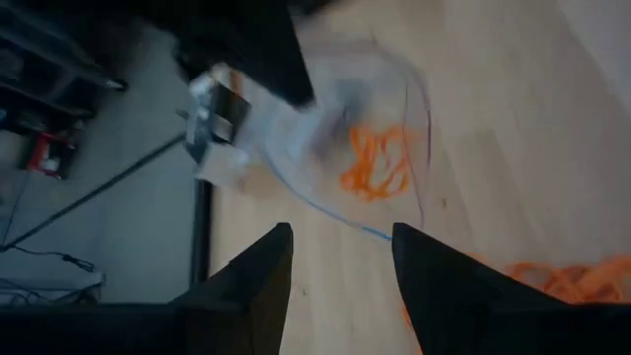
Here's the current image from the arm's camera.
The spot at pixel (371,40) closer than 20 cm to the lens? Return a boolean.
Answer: False
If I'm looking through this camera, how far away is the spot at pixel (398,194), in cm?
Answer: Looks like 32.3 cm.
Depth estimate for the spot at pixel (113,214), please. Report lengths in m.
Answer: Approximately 2.274 m.
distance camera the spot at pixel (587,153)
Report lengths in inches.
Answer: 9.6 in.
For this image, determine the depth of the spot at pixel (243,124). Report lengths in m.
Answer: Close to 0.475 m.
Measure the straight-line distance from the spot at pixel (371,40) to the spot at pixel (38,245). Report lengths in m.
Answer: Straight line: 3.756 m.
